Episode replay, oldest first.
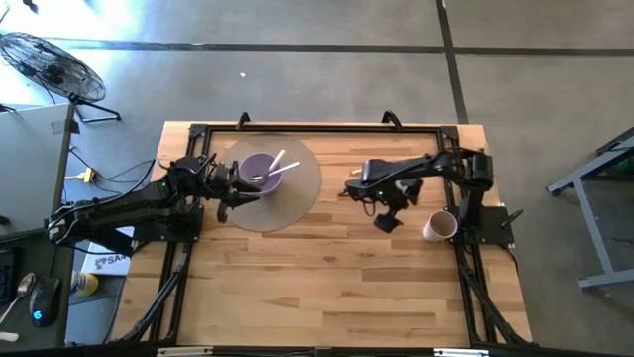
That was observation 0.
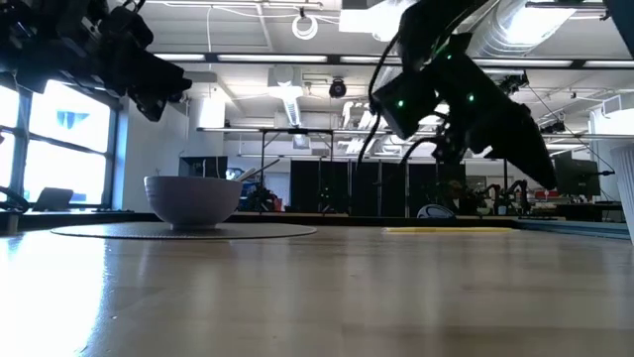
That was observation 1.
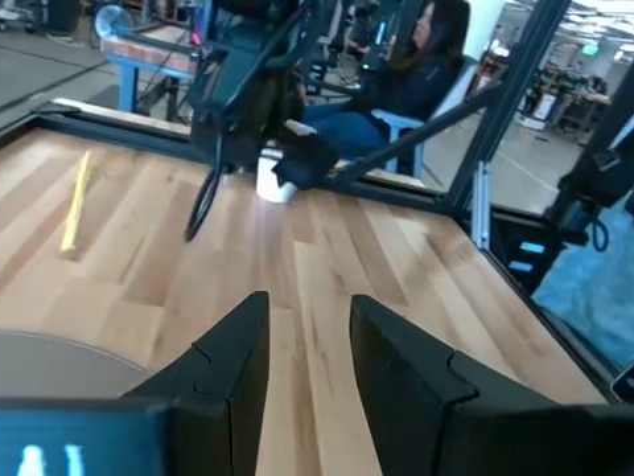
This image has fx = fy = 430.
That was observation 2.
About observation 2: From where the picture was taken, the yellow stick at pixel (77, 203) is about 50.0cm away.
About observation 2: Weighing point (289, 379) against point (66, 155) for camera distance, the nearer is point (289, 379).
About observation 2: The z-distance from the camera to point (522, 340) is 52.3cm.
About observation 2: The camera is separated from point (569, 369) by 50.0cm.
